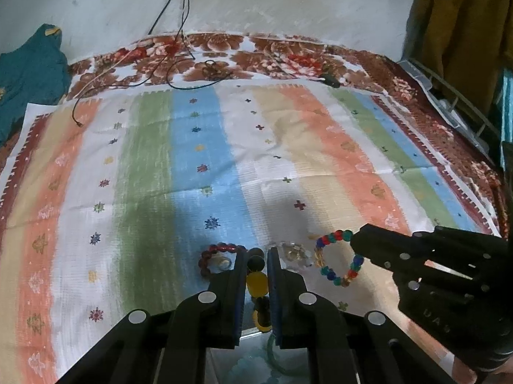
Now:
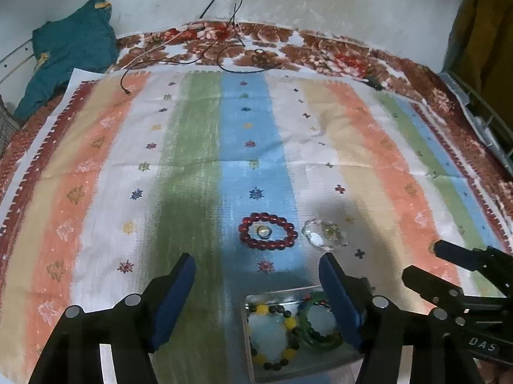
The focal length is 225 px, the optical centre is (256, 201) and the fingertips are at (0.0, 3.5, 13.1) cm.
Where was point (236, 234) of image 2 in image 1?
[196, 271]
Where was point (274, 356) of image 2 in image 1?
out of view
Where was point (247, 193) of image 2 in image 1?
[203, 223]
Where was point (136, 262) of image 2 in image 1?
[105, 309]
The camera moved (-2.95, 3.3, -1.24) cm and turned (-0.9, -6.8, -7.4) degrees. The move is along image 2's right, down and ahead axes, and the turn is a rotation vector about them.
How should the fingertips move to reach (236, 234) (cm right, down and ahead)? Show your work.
Same point in image 1: (196, 271)
Lens distortion: too large to triangulate
Depth by eye: about 30.2 cm
Right of the camera = (x - centre x) * depth / focal length = (236 - 256) * 30.2 / 225 = -2.7 cm
Down from the camera = (y - centre y) * depth / focal length = (234 - 201) * 30.2 / 225 = 4.4 cm
Offset = (right, down, depth) - fingertips = (-2.7, 4.4, 30.2) - (0.0, 3.5, 13.1) = (-2.7, 0.9, 17.1) cm
Between the fingers? no
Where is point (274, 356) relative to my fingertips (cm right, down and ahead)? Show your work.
Same point in image 1: out of view, so can't triangulate
Depth by eye: about 21.1 cm
Right of the camera: about 2.0 cm
Down from the camera: about 17.6 cm
Offset = (right, down, depth) - fingertips = (2.0, 17.6, 21.1) - (0.0, 3.5, 13.1) = (2.0, 14.1, 8.0) cm
Between the fingers? no
